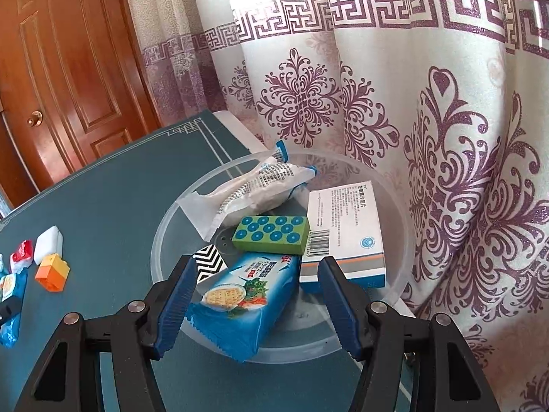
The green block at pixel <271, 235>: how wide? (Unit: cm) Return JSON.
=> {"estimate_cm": 3.2}
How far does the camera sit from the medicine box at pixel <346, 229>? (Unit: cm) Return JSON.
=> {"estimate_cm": 17.7}
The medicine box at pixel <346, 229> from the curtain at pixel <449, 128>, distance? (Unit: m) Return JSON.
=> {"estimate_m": 0.113}
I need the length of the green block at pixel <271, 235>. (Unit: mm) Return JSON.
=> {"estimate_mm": 61}
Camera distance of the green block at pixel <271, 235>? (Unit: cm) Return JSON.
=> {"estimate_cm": 18.4}
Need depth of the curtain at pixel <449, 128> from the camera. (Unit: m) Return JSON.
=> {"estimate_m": 0.084}
